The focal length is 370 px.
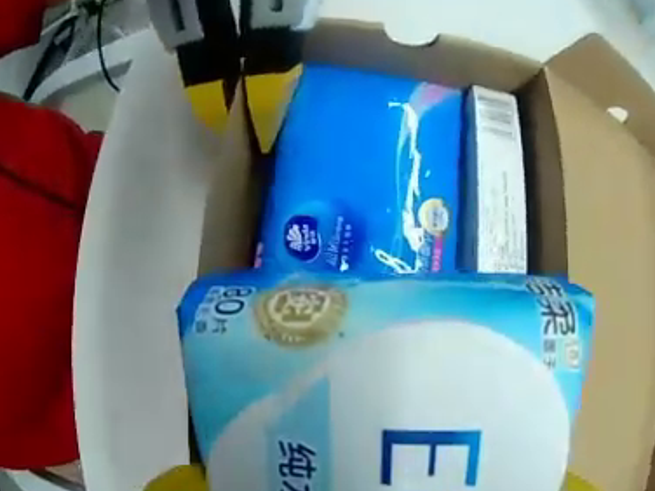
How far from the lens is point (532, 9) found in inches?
9.29

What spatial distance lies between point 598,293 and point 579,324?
0.355 feet

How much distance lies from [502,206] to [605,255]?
62 millimetres

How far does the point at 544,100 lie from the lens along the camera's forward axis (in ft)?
0.542

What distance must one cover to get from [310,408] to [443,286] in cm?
3.7

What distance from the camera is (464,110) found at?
19.6 cm

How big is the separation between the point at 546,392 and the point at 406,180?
13.7 cm

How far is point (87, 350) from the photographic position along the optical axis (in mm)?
215

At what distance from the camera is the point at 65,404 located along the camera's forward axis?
9.36 inches

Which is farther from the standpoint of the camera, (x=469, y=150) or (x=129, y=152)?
(x=129, y=152)

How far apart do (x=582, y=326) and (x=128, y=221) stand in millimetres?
265

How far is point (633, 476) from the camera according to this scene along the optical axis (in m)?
0.143

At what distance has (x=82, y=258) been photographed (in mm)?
230

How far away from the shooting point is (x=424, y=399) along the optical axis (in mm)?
58

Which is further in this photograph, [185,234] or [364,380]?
[185,234]

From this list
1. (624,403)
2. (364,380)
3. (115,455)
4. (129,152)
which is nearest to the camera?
(364,380)

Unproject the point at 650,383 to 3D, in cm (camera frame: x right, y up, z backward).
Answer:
(21.0, -8.1, -15.7)

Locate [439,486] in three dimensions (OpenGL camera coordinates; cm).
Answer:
(2.0, -4.3, -5.3)

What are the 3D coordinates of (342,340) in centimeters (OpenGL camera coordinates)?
(0.3, -1.8, -6.7)

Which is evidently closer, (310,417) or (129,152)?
(310,417)

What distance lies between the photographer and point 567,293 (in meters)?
0.071

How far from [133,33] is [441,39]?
413 mm

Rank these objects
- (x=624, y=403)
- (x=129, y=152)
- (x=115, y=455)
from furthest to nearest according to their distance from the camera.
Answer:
(x=129, y=152), (x=115, y=455), (x=624, y=403)
